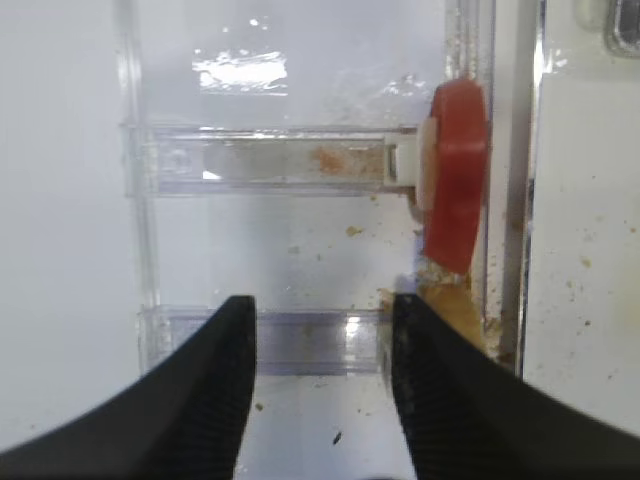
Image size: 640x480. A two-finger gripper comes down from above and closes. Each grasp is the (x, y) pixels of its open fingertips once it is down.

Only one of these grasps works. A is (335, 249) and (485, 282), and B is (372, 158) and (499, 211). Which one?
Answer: B

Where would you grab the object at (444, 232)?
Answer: [[378, 178], [491, 179]]

